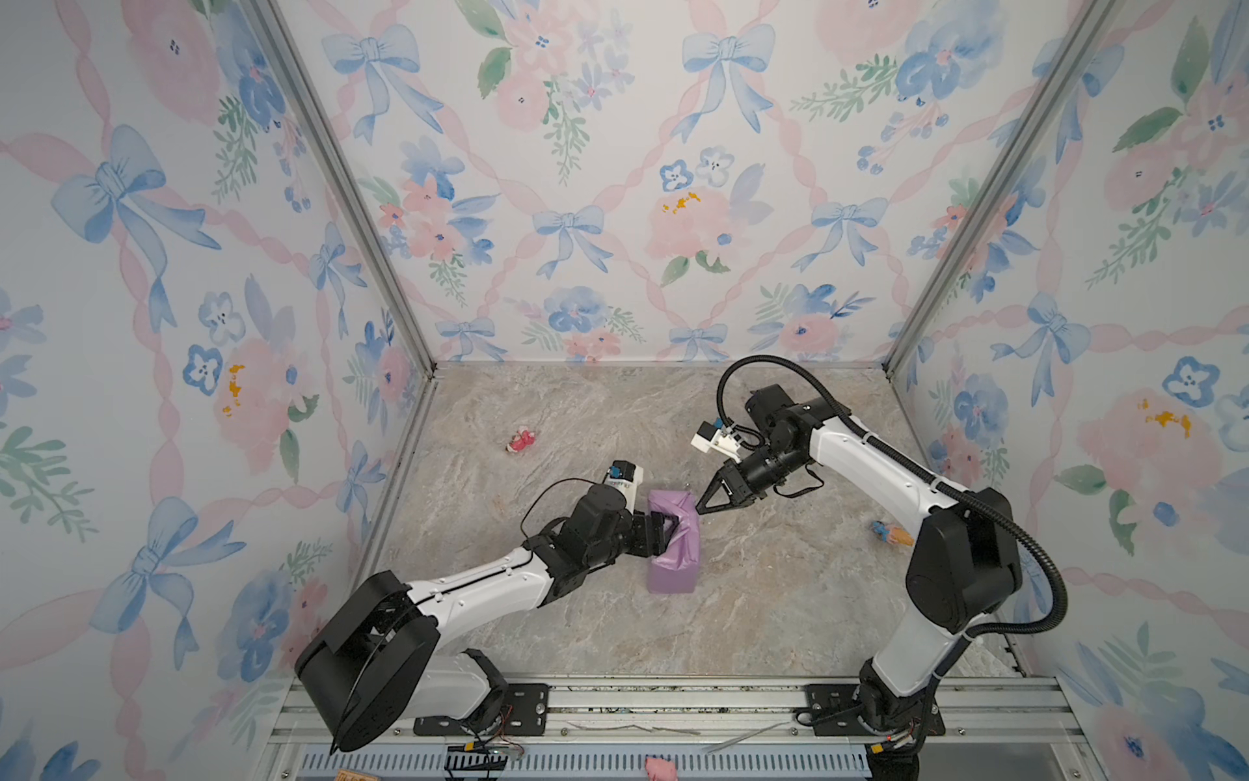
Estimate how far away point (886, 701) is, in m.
0.656
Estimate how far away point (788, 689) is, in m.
0.790
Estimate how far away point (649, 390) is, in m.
1.200
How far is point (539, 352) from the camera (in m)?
1.254
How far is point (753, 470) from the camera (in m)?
0.739
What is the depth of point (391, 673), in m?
0.418
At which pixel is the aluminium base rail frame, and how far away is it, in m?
(464, 712), 0.617 m
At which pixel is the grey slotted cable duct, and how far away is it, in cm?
(416, 762), 71.4 cm
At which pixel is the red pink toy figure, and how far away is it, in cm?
(522, 438), 106.2 cm
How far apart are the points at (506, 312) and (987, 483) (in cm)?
108.4
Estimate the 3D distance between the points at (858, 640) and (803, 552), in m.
0.167
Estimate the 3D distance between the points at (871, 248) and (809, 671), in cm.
84.7
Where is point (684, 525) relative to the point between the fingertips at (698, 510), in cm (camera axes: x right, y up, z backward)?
-2.2, -3.0, -2.5
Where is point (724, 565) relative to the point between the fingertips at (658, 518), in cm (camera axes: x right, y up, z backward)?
12.7, -10.3, -6.3
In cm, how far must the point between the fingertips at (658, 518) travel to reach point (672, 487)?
18.4
